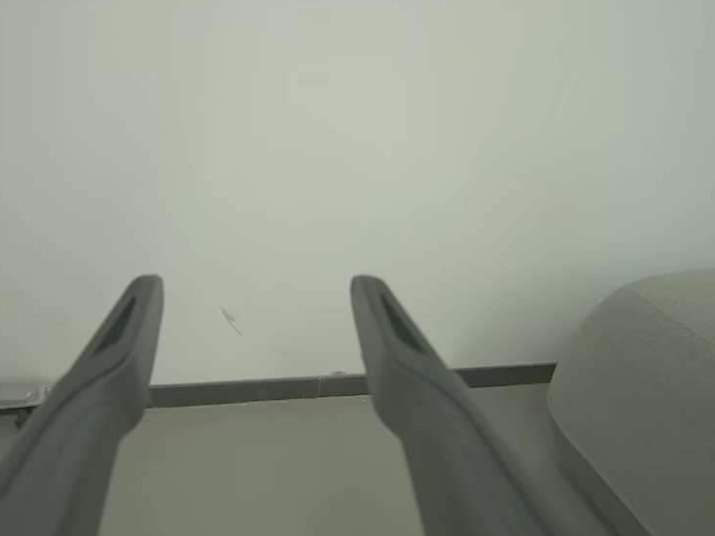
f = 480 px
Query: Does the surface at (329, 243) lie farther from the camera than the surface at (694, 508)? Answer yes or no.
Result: yes
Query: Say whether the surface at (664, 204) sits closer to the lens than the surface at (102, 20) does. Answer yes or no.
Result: no
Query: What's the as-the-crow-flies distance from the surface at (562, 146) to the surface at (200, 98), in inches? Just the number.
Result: 23.0
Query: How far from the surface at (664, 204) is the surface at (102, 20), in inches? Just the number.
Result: 38.6
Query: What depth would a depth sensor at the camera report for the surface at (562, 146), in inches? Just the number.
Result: 32.6
